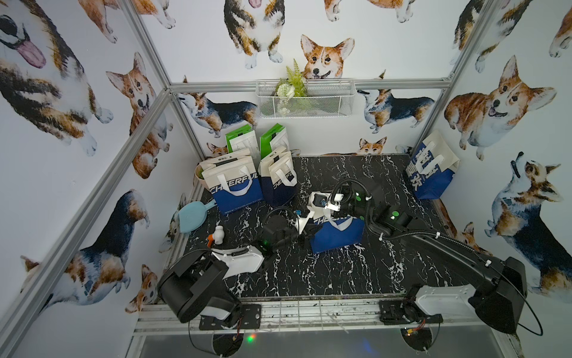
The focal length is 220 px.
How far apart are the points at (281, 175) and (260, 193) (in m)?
0.19
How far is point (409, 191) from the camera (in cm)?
109.0
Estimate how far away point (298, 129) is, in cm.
115.3
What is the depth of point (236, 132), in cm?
96.0
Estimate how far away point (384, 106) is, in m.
1.06
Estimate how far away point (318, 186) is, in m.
1.12
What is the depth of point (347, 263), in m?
0.87
